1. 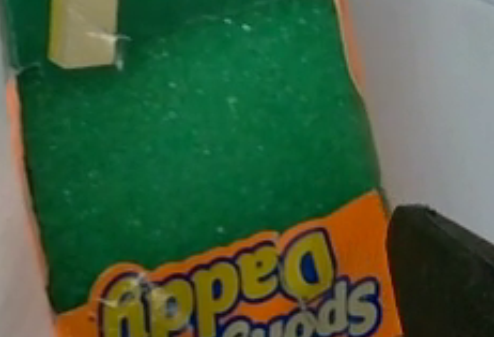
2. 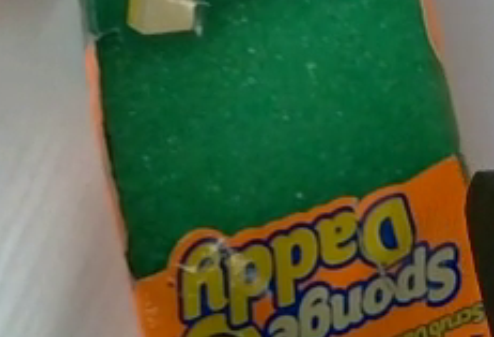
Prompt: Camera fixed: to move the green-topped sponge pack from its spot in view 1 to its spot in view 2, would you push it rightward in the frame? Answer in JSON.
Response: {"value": "yes"}

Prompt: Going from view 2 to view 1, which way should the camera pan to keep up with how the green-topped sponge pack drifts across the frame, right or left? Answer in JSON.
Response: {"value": "left"}

